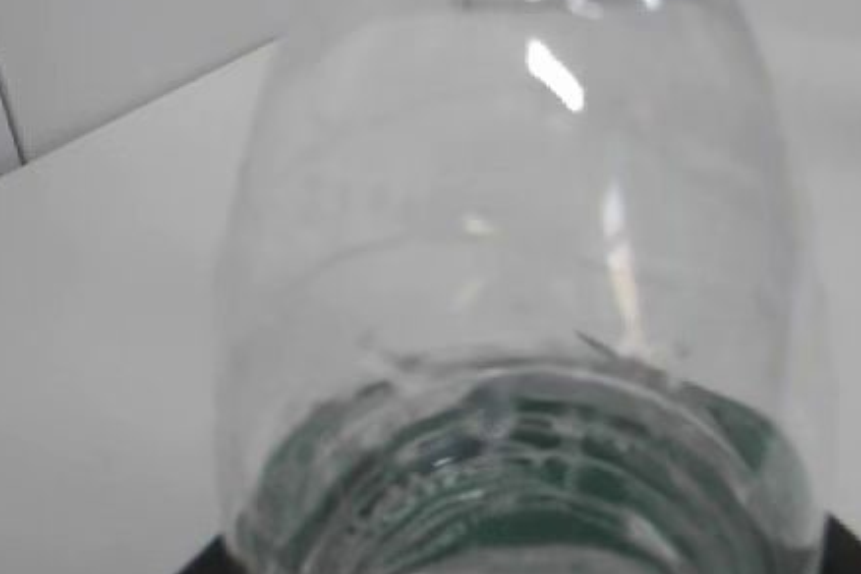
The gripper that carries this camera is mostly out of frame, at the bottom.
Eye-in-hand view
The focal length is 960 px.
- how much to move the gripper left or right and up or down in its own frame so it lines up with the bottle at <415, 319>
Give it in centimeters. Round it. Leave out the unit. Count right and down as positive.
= (-3, 4)
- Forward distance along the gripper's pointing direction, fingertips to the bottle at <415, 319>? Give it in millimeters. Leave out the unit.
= 165
